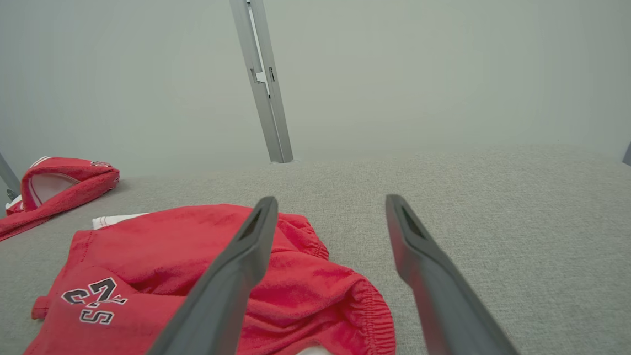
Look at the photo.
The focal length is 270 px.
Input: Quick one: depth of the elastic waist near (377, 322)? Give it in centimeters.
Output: 16.9
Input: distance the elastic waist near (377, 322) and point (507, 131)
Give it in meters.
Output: 0.742
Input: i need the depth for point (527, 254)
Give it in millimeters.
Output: 235
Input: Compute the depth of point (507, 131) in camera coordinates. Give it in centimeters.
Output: 70.3
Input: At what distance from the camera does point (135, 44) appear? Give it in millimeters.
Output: 719
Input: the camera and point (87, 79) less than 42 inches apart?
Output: yes
